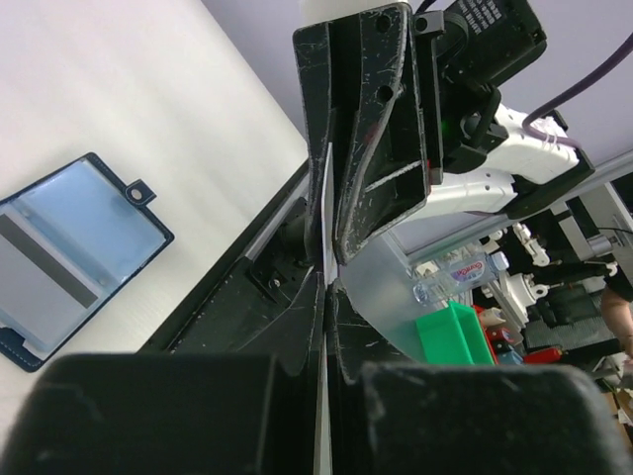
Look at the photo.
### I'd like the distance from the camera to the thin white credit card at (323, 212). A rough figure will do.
6 inches

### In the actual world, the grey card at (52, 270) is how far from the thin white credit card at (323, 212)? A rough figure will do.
9 inches

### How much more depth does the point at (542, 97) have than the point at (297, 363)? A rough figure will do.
22 inches

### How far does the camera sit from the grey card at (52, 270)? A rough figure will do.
11 inches

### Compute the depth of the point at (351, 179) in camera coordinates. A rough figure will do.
7 inches

